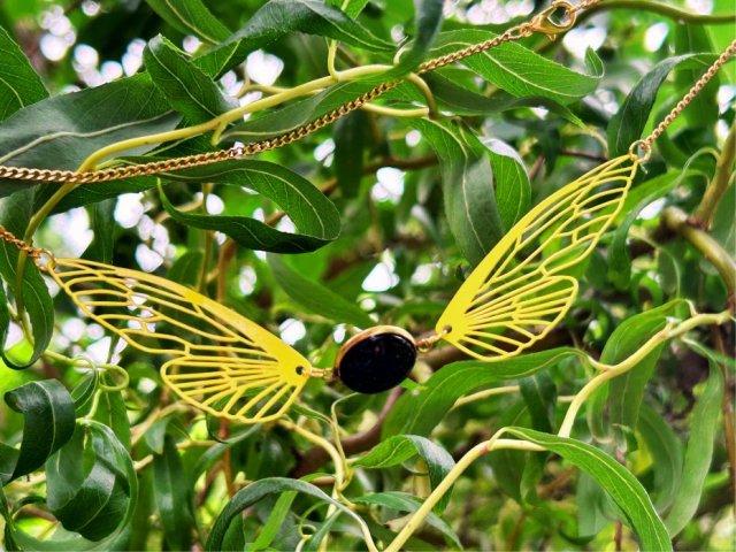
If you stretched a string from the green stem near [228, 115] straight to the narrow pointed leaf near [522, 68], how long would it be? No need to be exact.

6 centimetres

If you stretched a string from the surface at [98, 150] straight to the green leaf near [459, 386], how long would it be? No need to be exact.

9 centimetres

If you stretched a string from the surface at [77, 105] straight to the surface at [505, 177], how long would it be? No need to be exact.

9 centimetres

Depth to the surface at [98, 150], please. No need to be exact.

27 centimetres

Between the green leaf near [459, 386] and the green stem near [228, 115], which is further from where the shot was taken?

the green leaf

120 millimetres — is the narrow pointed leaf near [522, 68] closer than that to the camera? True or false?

false

